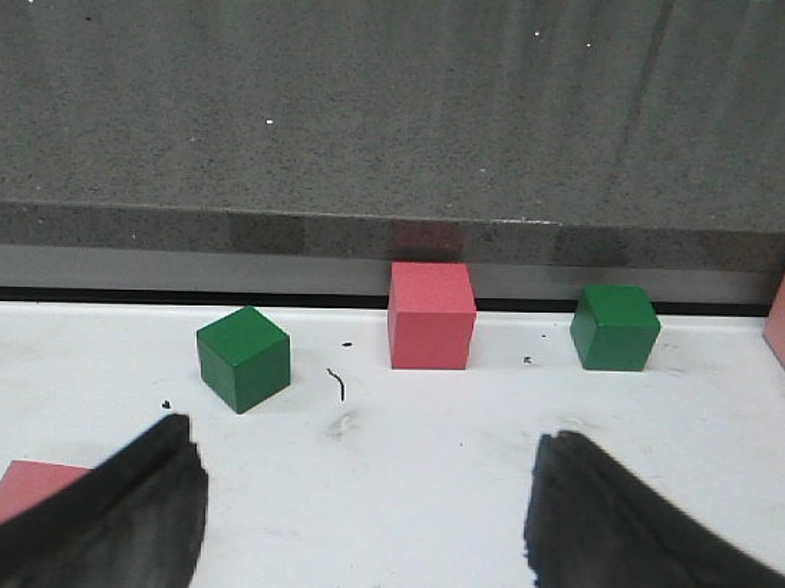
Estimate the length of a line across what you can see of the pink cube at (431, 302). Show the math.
Real size ≈ 8.1 cm
Endpoints: (431, 263), (431, 367)
Size in the image = 367 - 263 = 104 px
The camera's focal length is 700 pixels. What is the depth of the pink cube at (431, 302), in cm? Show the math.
Depth = focal length × real size / size in the image = 700 × 8.1 / 104 = 54.5 cm
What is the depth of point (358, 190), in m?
0.566
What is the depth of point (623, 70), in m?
0.794
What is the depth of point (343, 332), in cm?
57.5
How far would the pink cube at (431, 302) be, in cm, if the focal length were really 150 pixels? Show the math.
Depth = focal length × real size / size in the image = 150 × 8.1 / 104 = 11.7 cm
